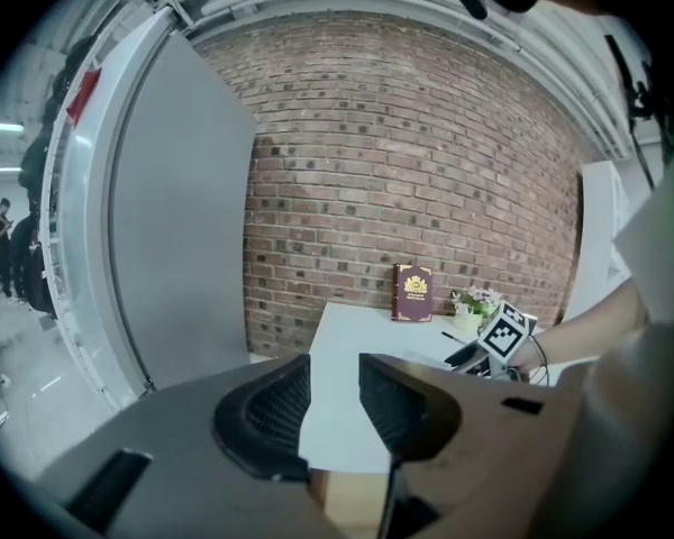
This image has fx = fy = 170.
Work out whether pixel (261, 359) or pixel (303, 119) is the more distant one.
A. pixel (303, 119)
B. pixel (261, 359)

B

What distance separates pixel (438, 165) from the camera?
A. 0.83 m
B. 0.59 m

B

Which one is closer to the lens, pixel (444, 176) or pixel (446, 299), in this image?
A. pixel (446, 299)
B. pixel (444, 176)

B

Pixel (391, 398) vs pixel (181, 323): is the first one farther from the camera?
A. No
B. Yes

A

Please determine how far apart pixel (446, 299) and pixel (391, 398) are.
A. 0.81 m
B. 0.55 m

A

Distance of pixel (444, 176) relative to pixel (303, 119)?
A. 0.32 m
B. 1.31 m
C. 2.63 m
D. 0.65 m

D

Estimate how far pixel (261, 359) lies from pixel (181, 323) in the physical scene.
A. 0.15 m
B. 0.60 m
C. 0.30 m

B

